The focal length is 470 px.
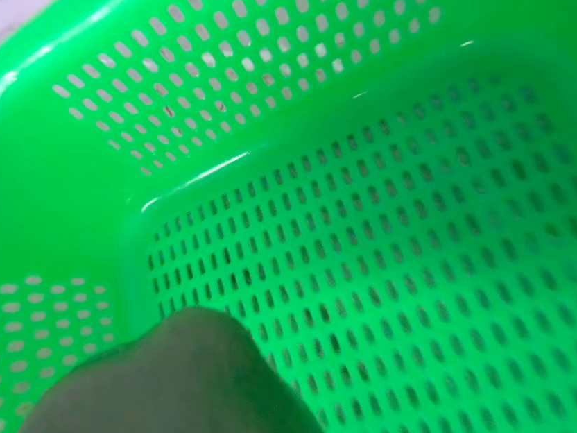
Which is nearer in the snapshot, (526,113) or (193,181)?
(526,113)

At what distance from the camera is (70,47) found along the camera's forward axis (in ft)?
0.483

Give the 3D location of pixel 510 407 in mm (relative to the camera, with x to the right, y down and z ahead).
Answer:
(69, 59, 177)

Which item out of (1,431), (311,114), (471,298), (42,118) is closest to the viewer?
(1,431)

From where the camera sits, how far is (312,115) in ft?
0.676

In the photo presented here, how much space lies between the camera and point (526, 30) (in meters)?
0.189

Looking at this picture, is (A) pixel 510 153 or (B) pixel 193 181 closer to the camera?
(A) pixel 510 153

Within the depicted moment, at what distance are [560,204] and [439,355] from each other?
0.203 ft

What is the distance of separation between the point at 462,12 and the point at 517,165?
53mm

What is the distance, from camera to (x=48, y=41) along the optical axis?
14.5 cm

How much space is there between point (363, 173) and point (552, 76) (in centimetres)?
6.7

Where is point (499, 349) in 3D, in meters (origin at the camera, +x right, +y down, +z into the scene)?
(0.067, 0.042, 0.180)

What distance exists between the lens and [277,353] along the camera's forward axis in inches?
7.72

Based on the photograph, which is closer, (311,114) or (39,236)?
(39,236)

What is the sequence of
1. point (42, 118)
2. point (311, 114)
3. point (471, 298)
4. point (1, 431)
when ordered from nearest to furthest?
1. point (1, 431)
2. point (42, 118)
3. point (471, 298)
4. point (311, 114)

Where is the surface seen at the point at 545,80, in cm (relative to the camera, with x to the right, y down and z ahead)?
(8.5, -4.4, 19.2)

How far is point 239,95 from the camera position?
0.189 meters

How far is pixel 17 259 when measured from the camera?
0.167 m

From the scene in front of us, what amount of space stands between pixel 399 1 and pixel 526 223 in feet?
0.272

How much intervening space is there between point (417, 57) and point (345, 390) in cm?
12.1

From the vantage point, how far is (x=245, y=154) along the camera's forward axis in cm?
21.5

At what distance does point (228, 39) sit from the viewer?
0.542 ft

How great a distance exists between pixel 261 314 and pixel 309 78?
0.302ft
